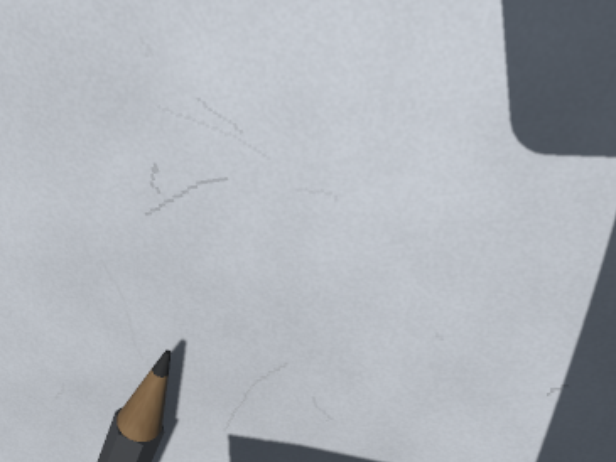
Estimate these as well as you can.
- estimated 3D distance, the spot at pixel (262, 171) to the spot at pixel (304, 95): 14 millimeters
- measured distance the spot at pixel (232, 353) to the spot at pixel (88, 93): 52 millimeters
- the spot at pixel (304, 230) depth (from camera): 110 millimeters
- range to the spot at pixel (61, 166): 113 millimeters
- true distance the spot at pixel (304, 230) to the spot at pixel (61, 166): 41 millimeters
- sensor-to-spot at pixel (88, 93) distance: 105 millimeters
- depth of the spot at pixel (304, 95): 98 millimeters
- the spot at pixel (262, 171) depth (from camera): 106 millimeters
